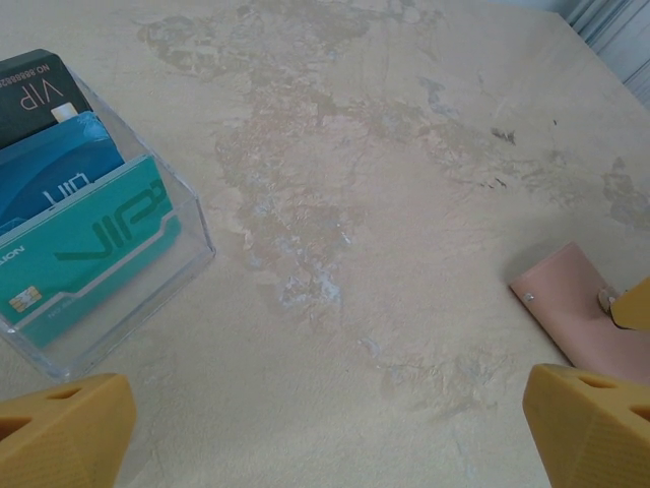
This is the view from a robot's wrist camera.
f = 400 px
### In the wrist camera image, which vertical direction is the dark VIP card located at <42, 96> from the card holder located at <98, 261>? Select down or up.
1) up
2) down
1

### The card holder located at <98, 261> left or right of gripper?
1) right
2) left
2

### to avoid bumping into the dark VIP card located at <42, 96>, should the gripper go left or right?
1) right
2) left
1

